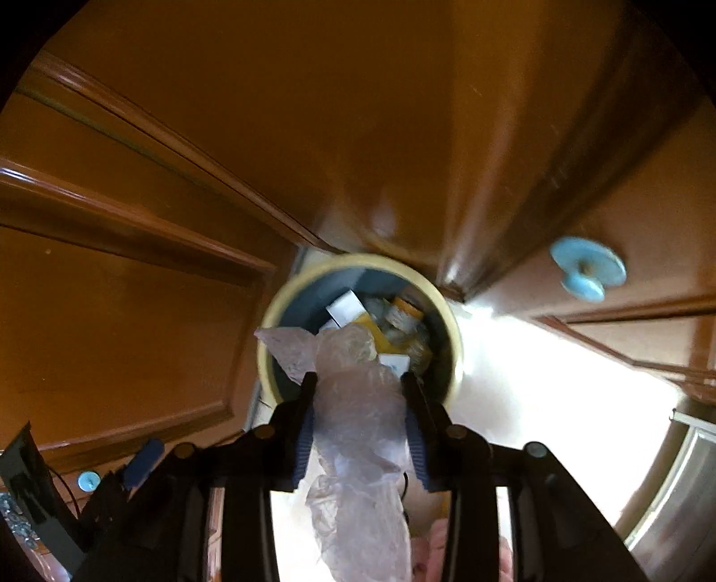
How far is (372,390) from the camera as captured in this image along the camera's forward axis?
104 millimetres

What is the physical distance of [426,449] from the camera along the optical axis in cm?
7.0

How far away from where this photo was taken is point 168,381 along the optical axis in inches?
11.75

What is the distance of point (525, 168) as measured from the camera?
0.067 m

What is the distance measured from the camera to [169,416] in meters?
0.308

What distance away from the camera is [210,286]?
33.0 centimetres

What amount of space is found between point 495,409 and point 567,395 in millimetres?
153

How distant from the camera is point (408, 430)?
0.310 ft

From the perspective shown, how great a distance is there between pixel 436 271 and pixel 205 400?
40.0 cm

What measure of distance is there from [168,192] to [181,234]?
0.176 ft

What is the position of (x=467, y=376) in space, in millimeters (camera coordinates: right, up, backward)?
(187, -117, -434)

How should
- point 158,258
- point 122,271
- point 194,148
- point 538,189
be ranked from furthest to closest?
1. point 158,258
2. point 122,271
3. point 194,148
4. point 538,189

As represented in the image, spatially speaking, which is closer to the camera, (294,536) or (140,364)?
(140,364)

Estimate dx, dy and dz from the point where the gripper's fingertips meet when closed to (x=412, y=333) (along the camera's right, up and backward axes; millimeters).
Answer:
(78, -1, -270)

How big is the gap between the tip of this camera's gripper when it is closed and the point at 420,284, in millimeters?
163

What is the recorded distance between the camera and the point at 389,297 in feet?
1.346

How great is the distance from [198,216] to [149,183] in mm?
81

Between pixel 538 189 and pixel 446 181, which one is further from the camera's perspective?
pixel 446 181

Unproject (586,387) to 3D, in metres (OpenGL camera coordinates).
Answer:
(0.438, -0.151, -0.374)

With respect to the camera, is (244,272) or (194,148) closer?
(194,148)

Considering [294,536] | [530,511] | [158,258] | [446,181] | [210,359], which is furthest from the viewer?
[294,536]

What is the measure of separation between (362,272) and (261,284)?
20.5 cm

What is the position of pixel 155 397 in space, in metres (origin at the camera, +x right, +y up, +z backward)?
(-0.269, -0.118, -0.276)

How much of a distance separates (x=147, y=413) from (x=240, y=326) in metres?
0.211

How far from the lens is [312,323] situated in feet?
1.301

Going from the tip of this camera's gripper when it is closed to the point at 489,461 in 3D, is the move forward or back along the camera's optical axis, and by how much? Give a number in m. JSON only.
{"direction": "back", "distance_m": 0.071}

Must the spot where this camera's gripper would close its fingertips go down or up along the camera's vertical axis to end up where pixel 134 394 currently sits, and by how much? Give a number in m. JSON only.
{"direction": "down", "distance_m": 0.069}
